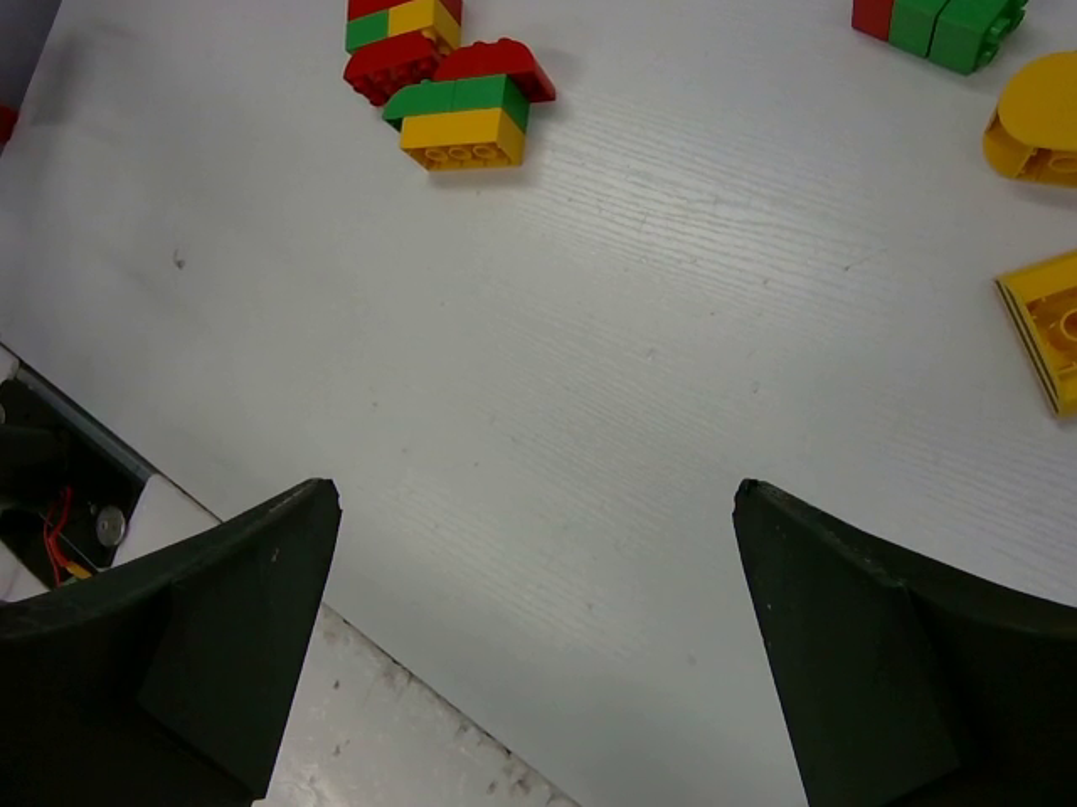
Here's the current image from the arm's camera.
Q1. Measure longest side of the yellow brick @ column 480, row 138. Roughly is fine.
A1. ~3 inches

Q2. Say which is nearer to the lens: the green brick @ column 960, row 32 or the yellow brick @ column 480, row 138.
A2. the green brick

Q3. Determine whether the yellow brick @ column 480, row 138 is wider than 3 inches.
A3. no

